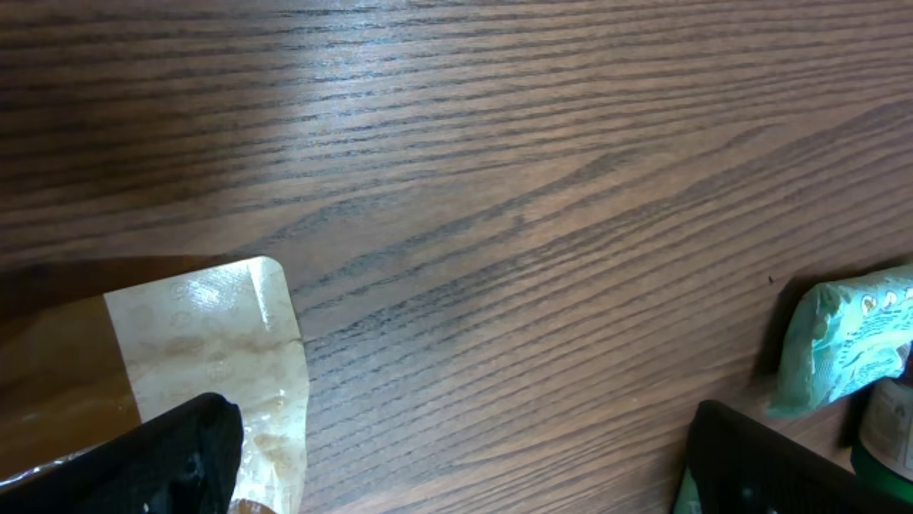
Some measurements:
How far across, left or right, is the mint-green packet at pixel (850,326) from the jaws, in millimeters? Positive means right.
+195
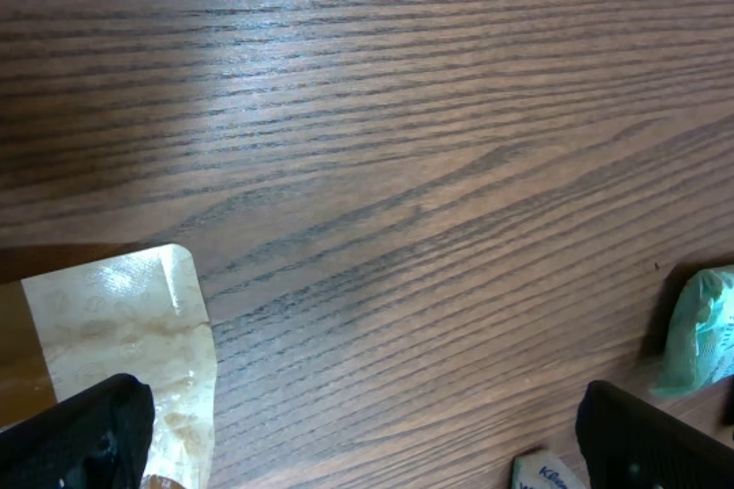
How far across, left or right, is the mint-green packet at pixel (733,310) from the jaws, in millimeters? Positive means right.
+195
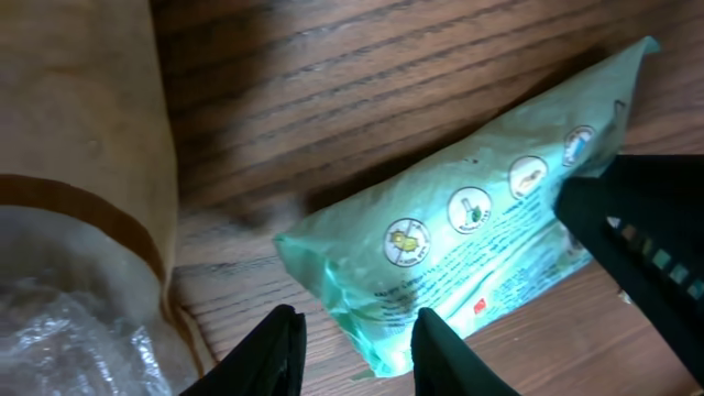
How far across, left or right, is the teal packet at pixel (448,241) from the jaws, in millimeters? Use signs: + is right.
+27
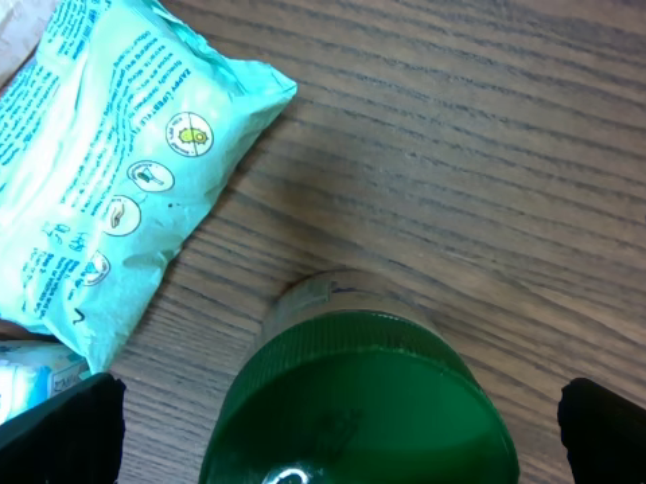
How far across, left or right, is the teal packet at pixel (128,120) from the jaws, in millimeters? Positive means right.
-62
